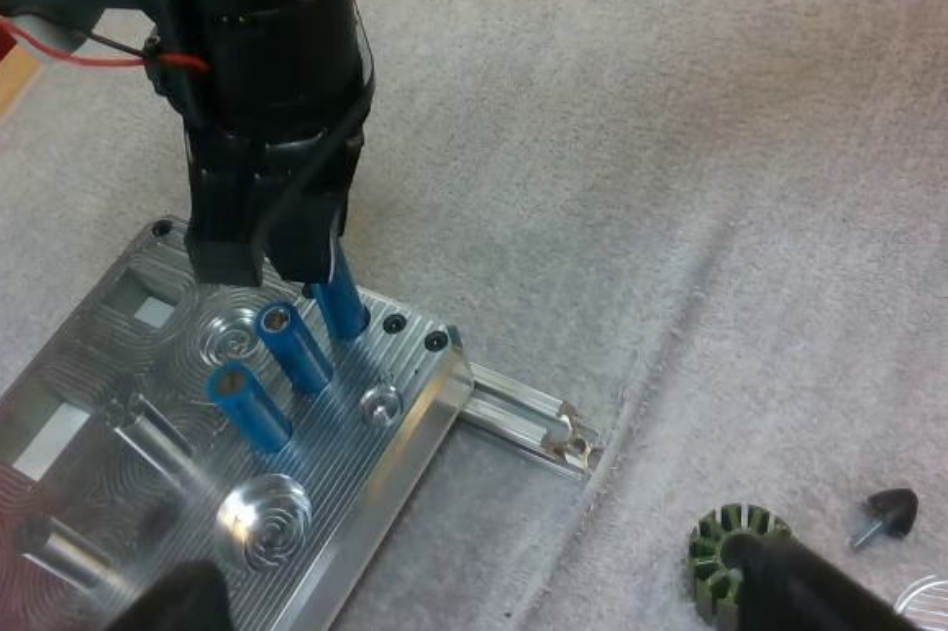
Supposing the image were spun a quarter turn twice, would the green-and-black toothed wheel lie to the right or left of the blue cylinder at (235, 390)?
Left.
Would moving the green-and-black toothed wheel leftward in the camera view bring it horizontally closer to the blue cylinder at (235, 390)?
Yes.
